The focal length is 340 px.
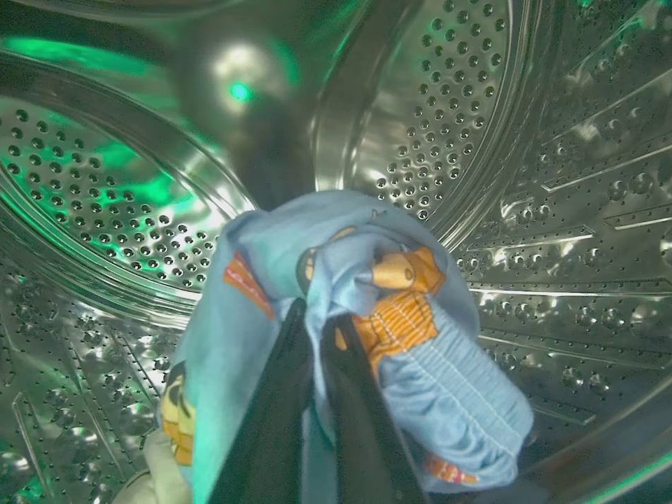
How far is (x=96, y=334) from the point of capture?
288mm

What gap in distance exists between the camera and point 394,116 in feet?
0.940

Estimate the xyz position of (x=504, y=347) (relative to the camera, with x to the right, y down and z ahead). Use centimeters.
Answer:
(13.0, 7.4, 27.0)

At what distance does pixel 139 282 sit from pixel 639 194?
0.399m

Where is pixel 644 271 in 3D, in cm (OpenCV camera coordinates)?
(18.3, 1.2, 20.3)

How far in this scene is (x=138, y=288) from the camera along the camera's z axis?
0.326 meters

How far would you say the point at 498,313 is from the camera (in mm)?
287

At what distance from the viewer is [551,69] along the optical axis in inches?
9.78

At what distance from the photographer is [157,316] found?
1.084 feet

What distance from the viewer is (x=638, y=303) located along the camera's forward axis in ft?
0.662

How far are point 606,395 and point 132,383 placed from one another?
335 millimetres

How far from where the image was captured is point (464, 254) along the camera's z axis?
0.334m

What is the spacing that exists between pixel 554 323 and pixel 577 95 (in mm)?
163

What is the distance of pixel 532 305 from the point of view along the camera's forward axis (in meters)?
0.264

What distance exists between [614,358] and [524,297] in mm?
76

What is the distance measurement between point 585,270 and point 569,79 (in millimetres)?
137

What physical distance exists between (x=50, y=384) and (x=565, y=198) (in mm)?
403

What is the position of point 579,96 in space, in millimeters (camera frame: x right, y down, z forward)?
(173, -110, 240)
